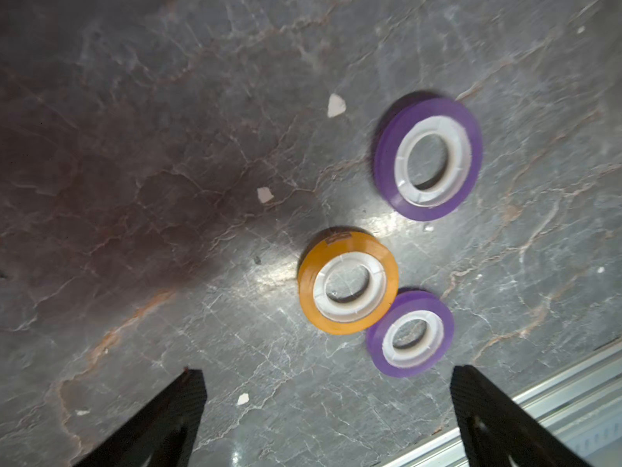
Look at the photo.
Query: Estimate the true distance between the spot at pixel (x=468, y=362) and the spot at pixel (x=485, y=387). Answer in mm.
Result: Best guess: 127 millimetres.
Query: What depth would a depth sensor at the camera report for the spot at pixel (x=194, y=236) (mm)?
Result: 124 millimetres from the camera.
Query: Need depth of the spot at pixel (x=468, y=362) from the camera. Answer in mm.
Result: It's about 180 millimetres away.
